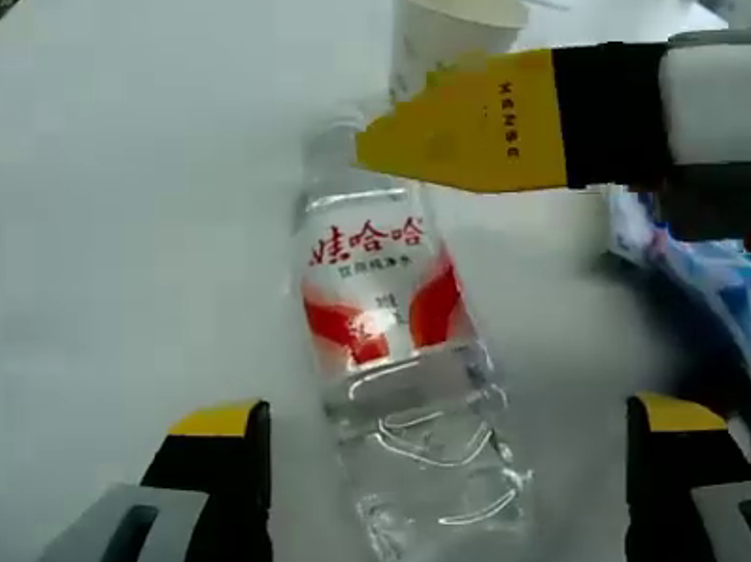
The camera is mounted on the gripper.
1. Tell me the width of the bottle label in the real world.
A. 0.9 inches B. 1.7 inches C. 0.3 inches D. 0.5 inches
B
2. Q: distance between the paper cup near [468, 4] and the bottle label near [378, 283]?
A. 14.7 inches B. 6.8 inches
B
